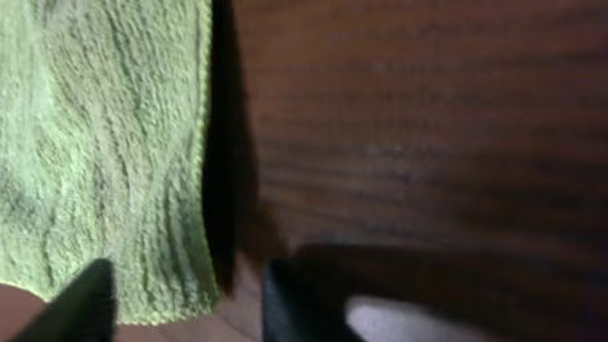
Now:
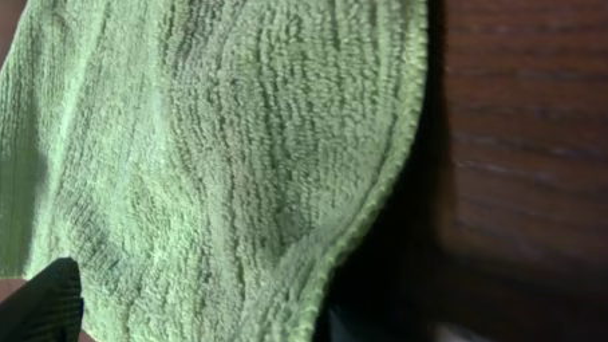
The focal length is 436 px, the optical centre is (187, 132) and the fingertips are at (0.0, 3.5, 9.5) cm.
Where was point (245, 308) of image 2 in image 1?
[131, 194]
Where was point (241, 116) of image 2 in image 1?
[97, 40]
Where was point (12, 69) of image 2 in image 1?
out of view
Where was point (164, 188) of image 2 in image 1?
[58, 126]
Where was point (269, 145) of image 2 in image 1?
[120, 57]
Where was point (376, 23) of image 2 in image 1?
out of view
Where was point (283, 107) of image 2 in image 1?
[125, 26]
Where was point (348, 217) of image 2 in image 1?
[191, 94]
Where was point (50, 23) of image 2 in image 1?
out of view
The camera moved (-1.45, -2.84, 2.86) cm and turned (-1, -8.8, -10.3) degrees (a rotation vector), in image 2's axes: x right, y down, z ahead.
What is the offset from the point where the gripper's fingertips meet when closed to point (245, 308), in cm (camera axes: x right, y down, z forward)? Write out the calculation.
In image 1: (131, 194)
Lens distortion: small
Without the rotation = (131, 194) rotated by (1, 8.8, 10.3) degrees = (189, 181)
Disparity in y = 181 - 308 = -127 px
Pixels from centre = 181 - 132 = 49 px
Depth = (focal length * move down - pixels from centre * move ahead) / disparity = (436 * (-2.84) - 49 * 2.86) / (-127) = (-1238.24 - 140.14) / (-127) = -1378.38 / (-127) = 10.9 cm
Right of the camera = (x - centre x) * depth / focal length = (245 - 187) * 10.9 / 436 = 1.5 cm
Down from the camera = (y - centre y) * depth / focal length = (308 - 132) * 10.9 / 436 = 4.4 cm
From the fingertips = (right, down, depth) - fingertips = (1.5, 4.4, 10.9) - (0.0, 3.5, 9.5) = (1.5, 0.9, 1.4) cm
Would the fingertips close on that exact spot? maybe
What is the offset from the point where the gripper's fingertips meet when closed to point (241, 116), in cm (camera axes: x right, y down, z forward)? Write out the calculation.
In image 1: (97, 40)
Lens distortion: small
Without the rotation = (97, 40) rotated by (1, 8.8, 10.3) degrees = (183, 25)
Disparity in y = 25 - 116 = -91 px
Pixels from centre = 25 - 132 = -107 px
Depth = (focal length * move down - pixels from centre * move ahead) / disparity = (436 * (-2.84) - (-107) * 2.86) / (-91) = (-1238.24 - (-306.02)) / (-91) = -932.22 / (-91) = 10.2 cm
Right of the camera = (x - centre x) * depth / focal length = (241 - 187) * 10.2 / 436 = 1.3 cm
Down from the camera = (y - centre y) * depth / focal length = (116 - 132) * 10.2 / 436 = -0.4 cm
From the fingertips = (right, down, depth) - fingertips = (1.3, -0.4, 10.2) - (0.0, 3.5, 9.5) = (1.3, -3.9, 0.7) cm
Would the fingertips close on that exact spot? no
